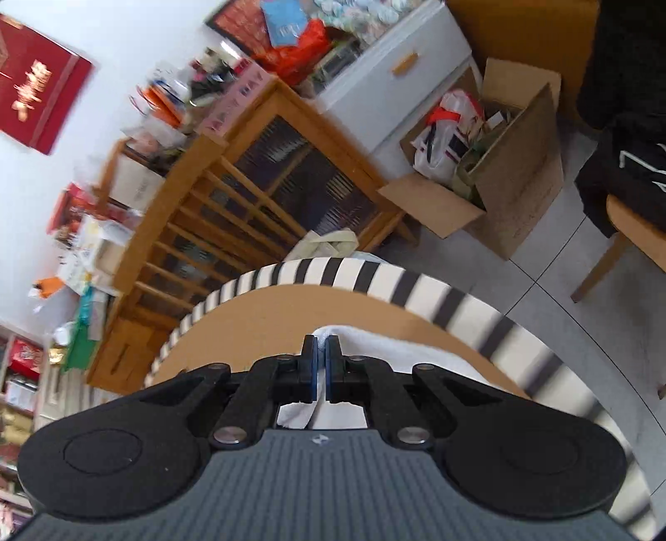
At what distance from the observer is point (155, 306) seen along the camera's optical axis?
2.849 feet

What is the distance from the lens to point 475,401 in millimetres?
67

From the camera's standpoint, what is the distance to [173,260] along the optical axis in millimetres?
739

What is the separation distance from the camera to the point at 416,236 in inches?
44.00

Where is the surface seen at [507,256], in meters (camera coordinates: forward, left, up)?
(0.865, -0.595, 0.042)

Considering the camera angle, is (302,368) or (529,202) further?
(529,202)

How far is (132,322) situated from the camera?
82.1 centimetres

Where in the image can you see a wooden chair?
(624,233)

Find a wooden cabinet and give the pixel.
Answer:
[258,187]

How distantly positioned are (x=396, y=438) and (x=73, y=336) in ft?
3.590

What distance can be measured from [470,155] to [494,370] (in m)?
0.736

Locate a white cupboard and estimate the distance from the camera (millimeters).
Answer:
[400, 71], 692 millimeters

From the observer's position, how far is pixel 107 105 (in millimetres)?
722

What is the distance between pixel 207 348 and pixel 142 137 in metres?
0.660

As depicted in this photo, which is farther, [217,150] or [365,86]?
[365,86]

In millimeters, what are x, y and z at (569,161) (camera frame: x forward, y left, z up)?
(823, -919, 402)

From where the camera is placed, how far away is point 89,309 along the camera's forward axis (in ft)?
2.480

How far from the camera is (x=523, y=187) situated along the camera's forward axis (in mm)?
720

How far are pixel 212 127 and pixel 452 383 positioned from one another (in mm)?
683

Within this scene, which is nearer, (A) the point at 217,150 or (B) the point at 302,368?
(B) the point at 302,368
